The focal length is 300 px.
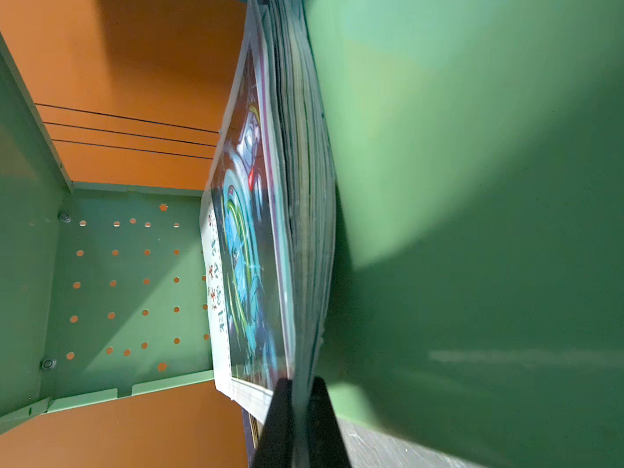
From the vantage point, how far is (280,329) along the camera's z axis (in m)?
0.117

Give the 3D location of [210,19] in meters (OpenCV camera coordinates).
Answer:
(-0.108, -0.213, 0.302)

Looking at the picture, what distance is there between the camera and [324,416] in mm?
75

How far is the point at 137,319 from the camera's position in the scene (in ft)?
0.959

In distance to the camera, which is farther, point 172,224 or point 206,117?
point 206,117

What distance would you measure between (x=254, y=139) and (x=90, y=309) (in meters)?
0.265

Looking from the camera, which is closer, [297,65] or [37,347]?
[297,65]

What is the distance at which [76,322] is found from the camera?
0.268 m

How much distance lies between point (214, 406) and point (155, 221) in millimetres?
526

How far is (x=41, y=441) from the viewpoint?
21.86 inches

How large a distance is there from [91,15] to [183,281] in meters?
0.266

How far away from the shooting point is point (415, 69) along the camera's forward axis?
0.208 feet

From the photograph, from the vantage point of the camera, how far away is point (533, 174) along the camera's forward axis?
50 millimetres

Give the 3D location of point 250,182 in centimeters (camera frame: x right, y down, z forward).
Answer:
(-2.9, -2.2, 13.5)

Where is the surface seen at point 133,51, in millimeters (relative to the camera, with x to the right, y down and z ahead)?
(-200, -191, 316)

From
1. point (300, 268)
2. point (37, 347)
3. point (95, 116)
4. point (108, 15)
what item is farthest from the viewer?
point (95, 116)

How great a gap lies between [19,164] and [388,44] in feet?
0.817

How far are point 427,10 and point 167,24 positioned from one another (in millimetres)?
336

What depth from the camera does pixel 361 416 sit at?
100 millimetres

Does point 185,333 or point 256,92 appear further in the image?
point 185,333

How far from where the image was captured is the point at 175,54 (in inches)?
12.99

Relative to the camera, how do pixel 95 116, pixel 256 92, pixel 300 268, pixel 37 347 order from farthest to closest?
pixel 95 116 > pixel 37 347 > pixel 256 92 > pixel 300 268

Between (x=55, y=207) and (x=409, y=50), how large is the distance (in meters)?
0.341
